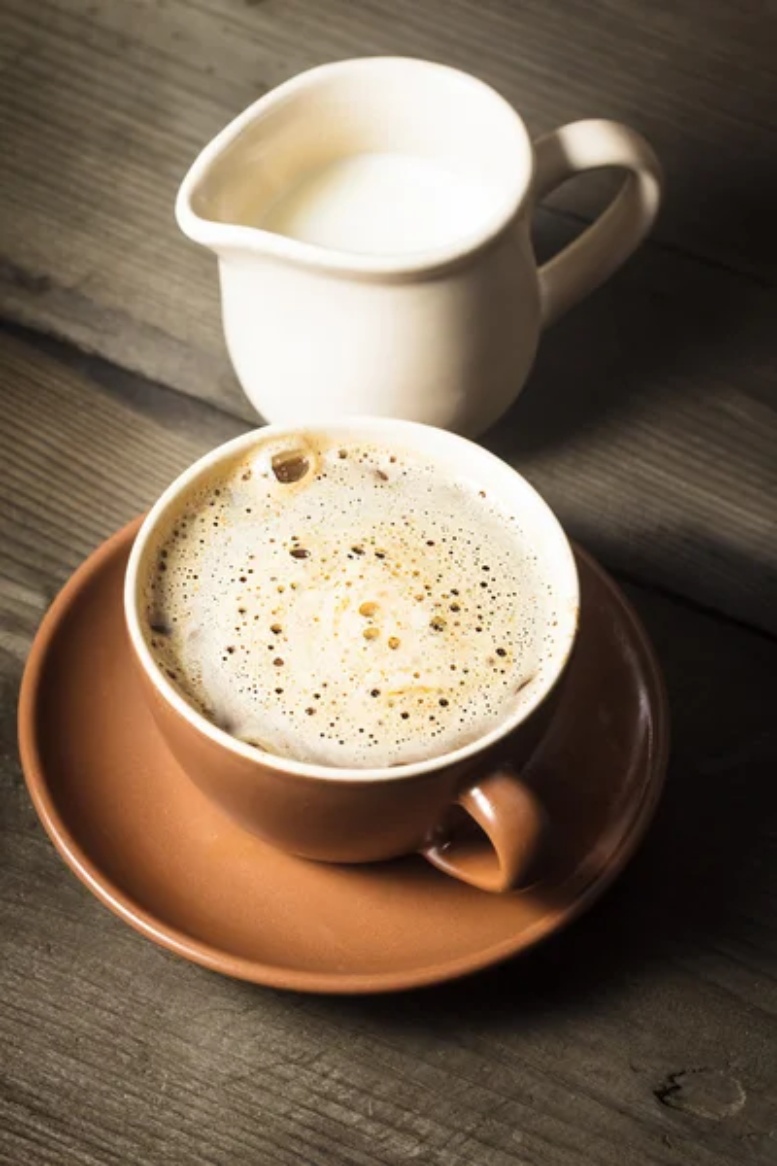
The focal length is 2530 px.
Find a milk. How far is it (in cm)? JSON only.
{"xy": [381, 205], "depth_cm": 61.6}
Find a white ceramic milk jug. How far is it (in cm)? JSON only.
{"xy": [399, 240], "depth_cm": 60.7}
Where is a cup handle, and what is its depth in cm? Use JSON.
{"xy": [610, 222], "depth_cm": 62.2}
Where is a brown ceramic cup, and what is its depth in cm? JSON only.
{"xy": [393, 799], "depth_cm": 50.0}
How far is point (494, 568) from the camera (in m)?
0.546
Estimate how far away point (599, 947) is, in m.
0.542
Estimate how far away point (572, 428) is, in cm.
63.4
